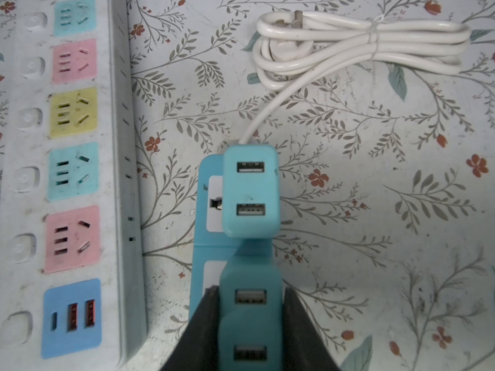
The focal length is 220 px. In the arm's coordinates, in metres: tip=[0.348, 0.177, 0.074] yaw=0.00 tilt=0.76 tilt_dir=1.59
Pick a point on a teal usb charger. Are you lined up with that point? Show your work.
Teal usb charger: at (251, 323)
Going straight down, the gripper lands at: (248, 300)
Offset right in the picture ≈ 0.001 m
Offset up in the picture ≈ -0.005 m
Picture right, in the arm's axes = (cos(yaw), sin(yaw)) = (cos(0.00), sin(0.00)) = (1.000, 0.000)
Picture up, in the arm's axes = (-sin(yaw), cos(yaw)) = (0.000, 1.000)
Move = offset right × picture right + offset up × picture up = 0.001 × (1.000, 0.000) + (-0.005) × (0.000, 1.000) = (0.001, -0.005) m
Target = tip + move = (0.348, 0.177) + (0.001, -0.005) = (0.349, 0.172) m
Length of the move = √(0.001² + (-0.005)²) = 0.005 m
Lined up (within 0.02 m)? 0.005 < 0.02, so yes
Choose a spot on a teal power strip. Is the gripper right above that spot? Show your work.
Teal power strip: at (211, 165)
Going straight down, the gripper lands at: (248, 300)
Offset right in the picture ≈ -0.026 m
Offset up in the picture ≈ 0.070 m
Picture right, in the arm's axes = (cos(yaw), sin(yaw)) = (cos(0.00), sin(0.00)) = (1.000, 0.000)
Picture up, in the arm's axes = (-sin(yaw), cos(yaw)) = (0.000, 1.000)
Move = offset right × picture right + offset up × picture up = -0.026 × (1.000, 0.000) + 0.070 × (0.000, 1.000) = (-0.026, 0.070) m
Target = tip + move = (0.348, 0.177) + (-0.026, 0.070) = (0.322, 0.247) m
Length of the move = √((-0.026)² + 0.070²) = 0.075 m
Lined up (within 0.02 m)? 0.075 ≥ 0.02, so no
